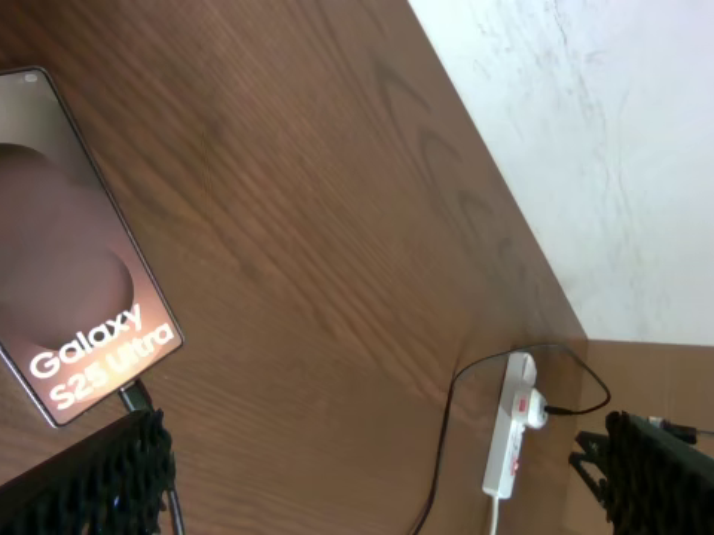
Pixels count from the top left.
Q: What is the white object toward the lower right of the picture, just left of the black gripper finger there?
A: It is a white power strip with a plug in it.
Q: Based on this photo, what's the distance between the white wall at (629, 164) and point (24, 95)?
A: 63.0 centimeters
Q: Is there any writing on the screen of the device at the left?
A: Yes, there is writing on its screen.
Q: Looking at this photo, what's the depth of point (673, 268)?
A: 76.5 centimeters
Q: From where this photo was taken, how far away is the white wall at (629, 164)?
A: 60.2 centimeters
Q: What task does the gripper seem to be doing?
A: It seems to be plugging a charging cable into a phone or unplugging it, though a single photo doesn't show which.
